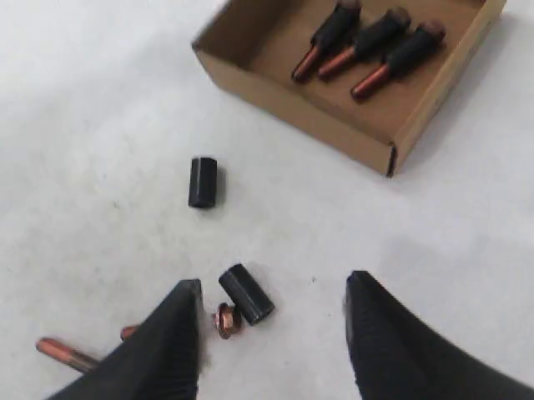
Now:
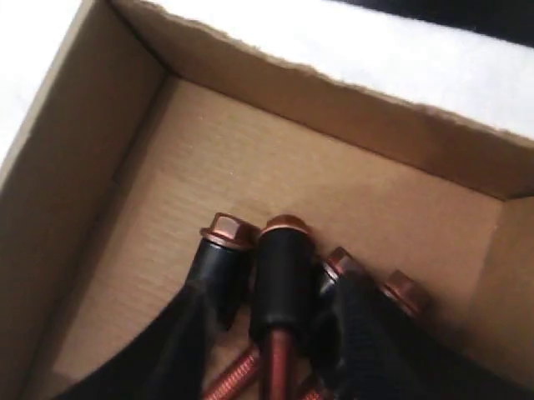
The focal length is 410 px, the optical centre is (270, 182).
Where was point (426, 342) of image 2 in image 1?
on the gripper
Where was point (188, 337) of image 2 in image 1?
on the gripper
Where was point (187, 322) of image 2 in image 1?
on the gripper
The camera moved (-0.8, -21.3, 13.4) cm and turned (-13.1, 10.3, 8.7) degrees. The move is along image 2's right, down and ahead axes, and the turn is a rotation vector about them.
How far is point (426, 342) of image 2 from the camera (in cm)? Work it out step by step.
In image 1: it moves with the camera, so can't triangulate
Depth by eye ≈ 7.5 cm
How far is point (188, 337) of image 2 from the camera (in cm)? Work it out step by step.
In image 1: it moves with the camera, so can't triangulate
Depth by eye ≈ 8.3 cm
